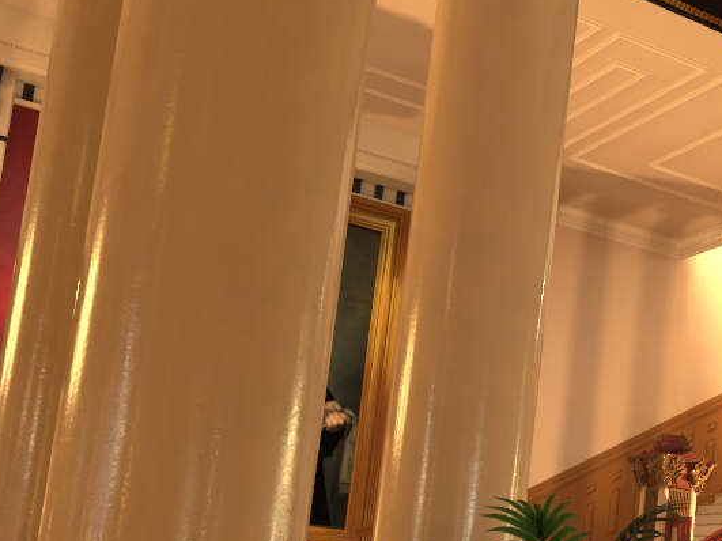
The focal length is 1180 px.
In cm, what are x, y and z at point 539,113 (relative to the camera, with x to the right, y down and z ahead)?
(42, -37, 286)

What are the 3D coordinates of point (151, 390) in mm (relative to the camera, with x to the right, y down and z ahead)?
(-259, 155, 1559)

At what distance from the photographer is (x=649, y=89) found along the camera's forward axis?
995 cm

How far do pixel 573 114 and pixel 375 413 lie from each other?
10.8 ft

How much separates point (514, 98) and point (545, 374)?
9.85 metres

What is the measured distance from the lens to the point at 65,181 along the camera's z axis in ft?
8.05

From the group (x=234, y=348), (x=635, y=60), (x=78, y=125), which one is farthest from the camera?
(x=635, y=60)

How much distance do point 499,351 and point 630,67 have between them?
24.3 ft

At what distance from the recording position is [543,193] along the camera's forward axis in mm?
2831

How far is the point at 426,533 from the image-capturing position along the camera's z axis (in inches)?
101

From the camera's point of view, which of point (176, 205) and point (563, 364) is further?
point (563, 364)

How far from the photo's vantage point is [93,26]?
2538 millimetres

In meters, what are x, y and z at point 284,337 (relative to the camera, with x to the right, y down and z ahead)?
(-0.10, 0.09, 1.62)

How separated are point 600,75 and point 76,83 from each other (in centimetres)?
781

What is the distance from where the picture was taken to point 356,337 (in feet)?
37.5

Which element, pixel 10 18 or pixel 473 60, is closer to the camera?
pixel 473 60

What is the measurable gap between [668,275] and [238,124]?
482 inches

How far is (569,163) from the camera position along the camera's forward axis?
38.6 ft

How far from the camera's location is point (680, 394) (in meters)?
13.1

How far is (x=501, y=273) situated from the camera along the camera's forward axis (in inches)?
107

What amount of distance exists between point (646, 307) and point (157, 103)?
12.0 metres

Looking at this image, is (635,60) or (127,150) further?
(635,60)

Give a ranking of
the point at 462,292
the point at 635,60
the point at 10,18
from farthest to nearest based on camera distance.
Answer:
the point at 10,18
the point at 635,60
the point at 462,292
